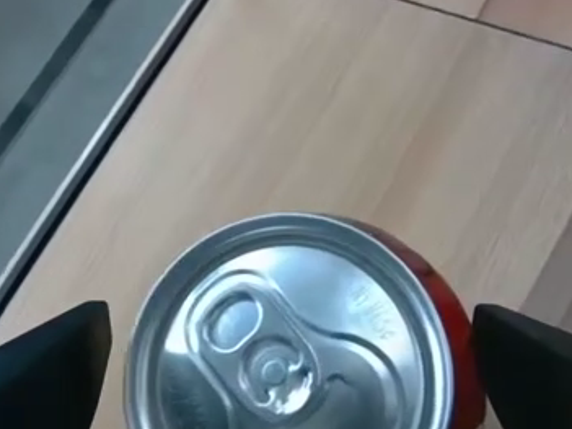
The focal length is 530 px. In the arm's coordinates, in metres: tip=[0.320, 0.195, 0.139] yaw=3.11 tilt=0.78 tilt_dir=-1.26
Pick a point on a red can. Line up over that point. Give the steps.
Red can: pixel (287, 375)
Going straight down, the gripper lands at: (293, 325)
Gap right in the picture: about 0.004 m
Gap up in the picture: about -0.013 m
Picture right, in the arm's axes = (cos(yaw), sin(yaw)) = (cos(3.11), sin(3.11)) = (-1.000, 0.032)
Picture up, in the arm's axes = (-sin(yaw), cos(yaw)) = (-0.032, -1.000)
Move = gap right * picture right + gap up * picture up = 0.004 * (-1.000, 0.032) + (-0.013) * (-0.032, -1.000) = (-0.004, 0.013) m
Goal = tip + move = (0.320, 0.195) + (-0.004, 0.013) = (0.316, 0.208) m
Distance to move = sqrt((-0.004)^2 + 0.013^2) = 0.014 m
Lined up before the move (within 0.02 m)? 0.014 < 0.02, so yes
